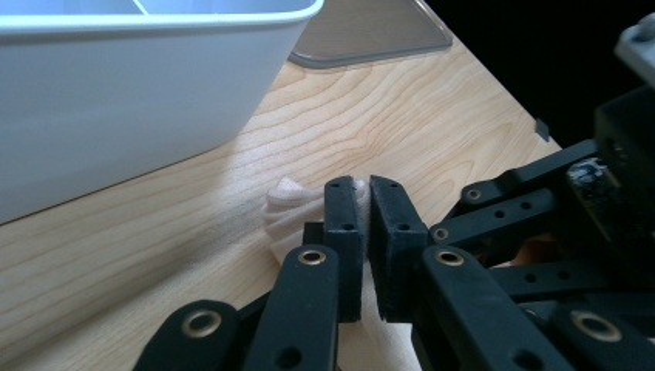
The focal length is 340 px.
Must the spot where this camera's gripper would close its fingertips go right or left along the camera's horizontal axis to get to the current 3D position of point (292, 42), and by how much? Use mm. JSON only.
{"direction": "left", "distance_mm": 22}

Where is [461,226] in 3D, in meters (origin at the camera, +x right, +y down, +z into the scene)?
(0.053, 0.016, 0.134)

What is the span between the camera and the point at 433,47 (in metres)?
0.389

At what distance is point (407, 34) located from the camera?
36.9 centimetres

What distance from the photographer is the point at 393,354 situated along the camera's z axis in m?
0.149

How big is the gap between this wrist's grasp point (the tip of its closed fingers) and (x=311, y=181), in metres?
0.070

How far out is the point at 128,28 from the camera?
6.8cm

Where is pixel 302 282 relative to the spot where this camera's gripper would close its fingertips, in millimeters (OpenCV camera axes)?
(-14, 10, -52)

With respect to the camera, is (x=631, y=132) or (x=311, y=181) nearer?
(x=631, y=132)

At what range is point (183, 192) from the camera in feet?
0.459

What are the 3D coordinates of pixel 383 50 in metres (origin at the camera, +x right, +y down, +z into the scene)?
(0.052, -0.126, 0.310)

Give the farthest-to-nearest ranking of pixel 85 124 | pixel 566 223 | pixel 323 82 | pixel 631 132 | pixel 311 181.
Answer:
pixel 323 82 → pixel 311 181 → pixel 566 223 → pixel 631 132 → pixel 85 124

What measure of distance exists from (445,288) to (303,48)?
0.717ft

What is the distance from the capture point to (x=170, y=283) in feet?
0.391

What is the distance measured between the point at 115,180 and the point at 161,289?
4.3 centimetres

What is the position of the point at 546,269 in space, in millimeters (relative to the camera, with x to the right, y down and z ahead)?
(72, 28, 110)

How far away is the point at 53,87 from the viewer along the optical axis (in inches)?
2.70

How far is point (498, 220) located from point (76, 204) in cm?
15.6

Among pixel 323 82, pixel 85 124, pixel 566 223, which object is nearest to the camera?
pixel 85 124

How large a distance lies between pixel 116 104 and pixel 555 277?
0.142 m

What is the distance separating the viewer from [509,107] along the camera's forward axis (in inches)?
16.79

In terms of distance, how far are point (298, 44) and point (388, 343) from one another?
0.658 feet

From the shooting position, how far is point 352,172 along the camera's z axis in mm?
202

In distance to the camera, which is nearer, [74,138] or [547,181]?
[74,138]

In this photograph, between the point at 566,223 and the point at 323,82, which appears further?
the point at 323,82

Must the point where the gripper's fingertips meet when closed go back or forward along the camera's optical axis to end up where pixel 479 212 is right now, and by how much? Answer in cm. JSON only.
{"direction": "forward", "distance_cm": 2.3}

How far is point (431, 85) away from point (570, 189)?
0.228m
